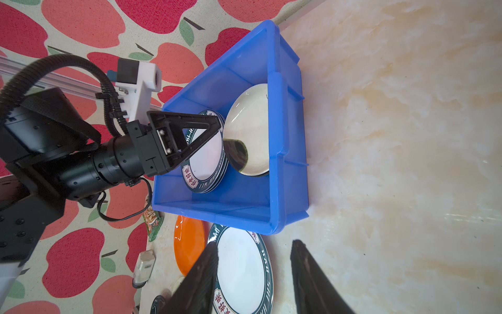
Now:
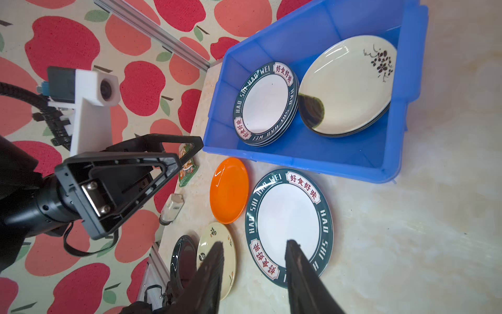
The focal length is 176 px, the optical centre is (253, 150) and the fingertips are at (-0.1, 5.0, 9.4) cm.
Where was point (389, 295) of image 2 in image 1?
out of view
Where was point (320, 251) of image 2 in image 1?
[267, 293]
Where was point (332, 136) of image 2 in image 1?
[256, 177]
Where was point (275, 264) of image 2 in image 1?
[235, 312]
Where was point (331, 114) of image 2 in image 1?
[253, 154]
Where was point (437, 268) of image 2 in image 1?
[352, 291]
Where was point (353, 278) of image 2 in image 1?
out of view
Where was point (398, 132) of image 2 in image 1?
[277, 185]
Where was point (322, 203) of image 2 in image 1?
[260, 243]
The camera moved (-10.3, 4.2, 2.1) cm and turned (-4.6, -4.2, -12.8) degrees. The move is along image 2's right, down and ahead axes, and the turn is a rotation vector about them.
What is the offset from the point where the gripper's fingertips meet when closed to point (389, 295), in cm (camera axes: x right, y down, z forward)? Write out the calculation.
In image 1: out of view, so can't triangulate
Estimated depth ≈ 20.8 cm
Right of the camera ≈ 16.1 cm
Down from the camera ≈ 16.2 cm
From the fingertips = (right, down, depth) - fingertips = (16.1, 16.2, 20.8) - (-0.1, 5.0, 9.4) = (16.2, 11.2, 11.4) cm
Is that point where the fingertips would close? no
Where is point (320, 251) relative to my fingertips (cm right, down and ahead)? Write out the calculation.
In image 1: (267, 293)
Lens distortion: small
Corrected for the turn = (267, 293) rotated by (4.6, 4.2, 12.8) degrees = (250, 272)
Disparity in x = 250 - 320 = -70 px
Pixels from centre = 250 - 253 = -3 px
Depth = (focal length * move right - pixels from centre * move ahead) / disparity = (176 * (-10.3) - (-3) * 2.1) / (-70) = (-1812.8 - (-6.3)) / (-70) = -1806.5 / (-70) = 25.8 cm
Right of the camera ≈ 9.8 cm
Down from the camera ≈ 14.1 cm
From the fingertips = (right, down, depth) - fingertips = (9.8, 14.1, 25.8) - (-0.1, 5.0, 9.4) = (9.9, 9.1, 16.4) cm
Is that point where the fingertips would close? no
